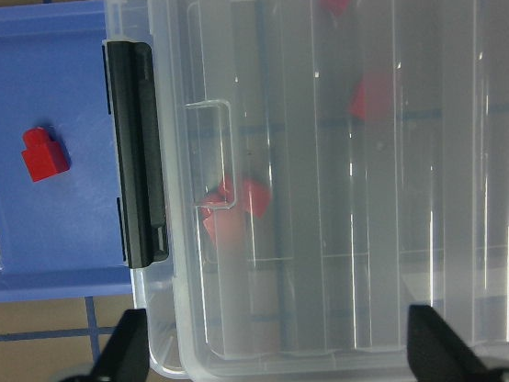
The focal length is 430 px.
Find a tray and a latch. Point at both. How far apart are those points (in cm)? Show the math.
Tray: pixel (1, 245), depth ≈ 51.6 cm
Latch: pixel (134, 152), depth ≈ 32.1 cm
Offset across the image ≈ 23.7 cm
Depth offset = 51.6 - 32.1 = 19.5 cm
Distance = √(offset across the image² + depth offset²) = √(23.7² + 19.5²) = 30.7 cm
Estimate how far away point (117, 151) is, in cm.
32.3
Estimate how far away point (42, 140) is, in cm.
48.1
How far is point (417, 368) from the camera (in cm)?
13.8
